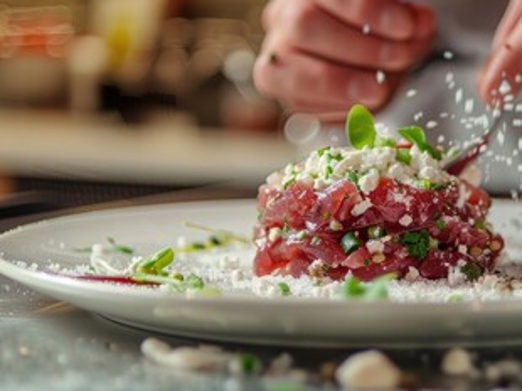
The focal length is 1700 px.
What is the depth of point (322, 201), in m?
0.67
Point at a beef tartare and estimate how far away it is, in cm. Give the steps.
Pixel: (372, 213)
Endpoints: (258, 209), (485, 214)
Size in pixels = √((485 - 258)² + (214 - 209)²) = 227 px
True size ≈ 9.0 cm
Distance from the camera = focal length × true size / size in pixels = 1700 × 9.0 / 227 = 67.4 cm
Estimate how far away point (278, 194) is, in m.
0.69
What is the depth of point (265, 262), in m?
0.68
